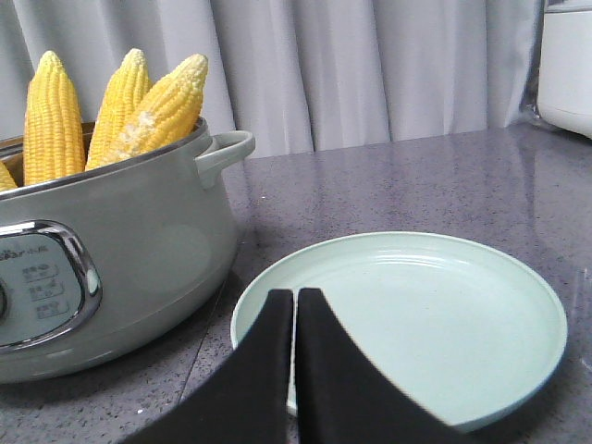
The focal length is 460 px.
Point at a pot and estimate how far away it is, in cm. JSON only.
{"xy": [114, 250], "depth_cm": 27.6}
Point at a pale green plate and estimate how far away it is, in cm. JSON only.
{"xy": [463, 327], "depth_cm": 29.0}
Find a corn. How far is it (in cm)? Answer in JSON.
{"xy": [52, 141], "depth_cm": 40.1}
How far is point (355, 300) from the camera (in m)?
0.335
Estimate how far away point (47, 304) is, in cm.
26.0
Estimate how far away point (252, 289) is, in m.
0.332
